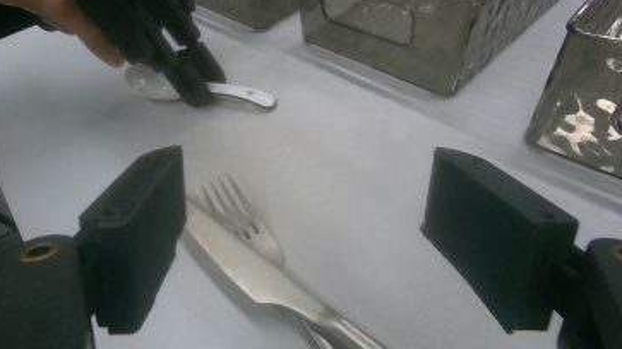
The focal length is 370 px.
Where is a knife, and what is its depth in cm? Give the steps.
Pixel: (257, 276)
Endpoints: (261, 303), (284, 273)
Apparent span = √((284 − 261)² + (303 − 273)²) = 38 px
Physical span ≈ 1.8 cm
Depth = focal length × physical span ÷ apparent span = 370 × 1.8 ÷ 38 = 17.5 cm
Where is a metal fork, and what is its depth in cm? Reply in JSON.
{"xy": [235, 212], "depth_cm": 22.5}
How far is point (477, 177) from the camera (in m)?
0.08
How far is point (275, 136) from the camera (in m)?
0.27
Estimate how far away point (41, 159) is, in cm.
28.9
